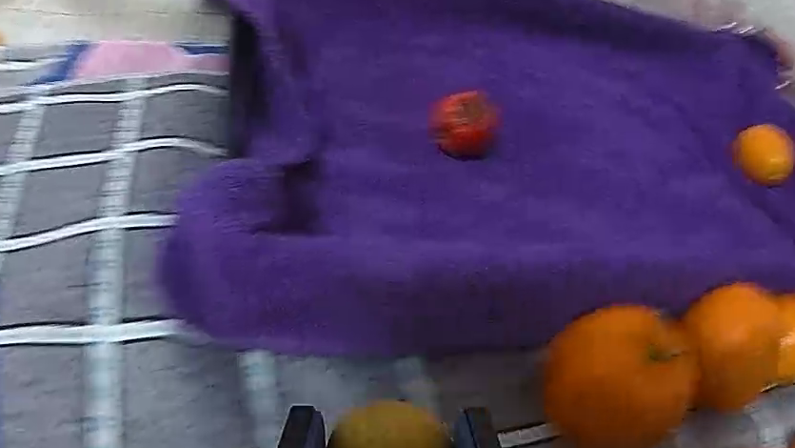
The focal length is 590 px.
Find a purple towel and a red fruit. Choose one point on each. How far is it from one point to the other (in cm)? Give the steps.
Purple towel: pixel (326, 162), depth: about 20.2 cm
Red fruit: pixel (463, 123), depth: about 21.2 cm
Gap across the image: about 5.3 cm
Depth gap = 21.2 - 20.2 = 1.0 cm
Distance = sqrt(gap across the image^2 + depth gap^2) = sqrt(5.3^2 + 1.0^2) = 5.4 cm
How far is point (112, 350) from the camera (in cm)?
14.1
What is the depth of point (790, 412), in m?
0.180
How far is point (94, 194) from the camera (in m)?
0.175
